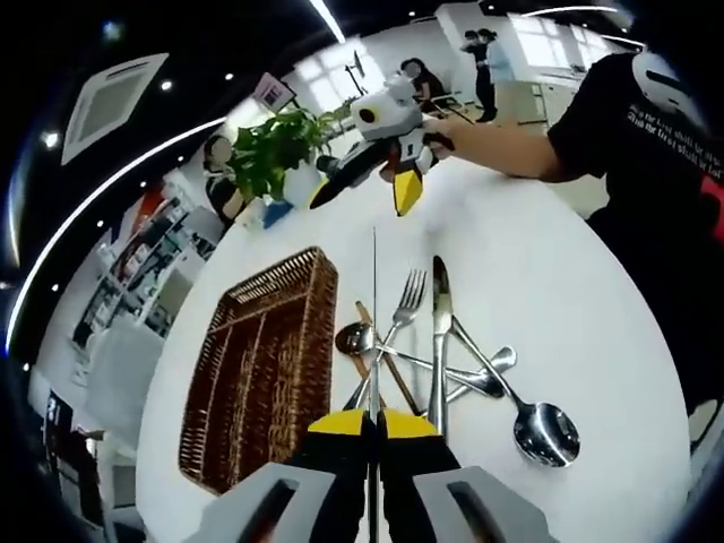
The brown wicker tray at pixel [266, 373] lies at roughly 26 cm from the camera.
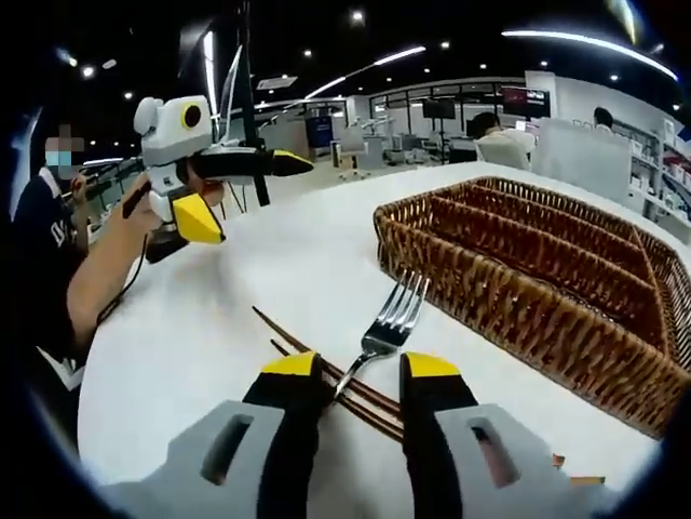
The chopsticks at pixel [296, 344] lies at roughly 14 cm from the camera.
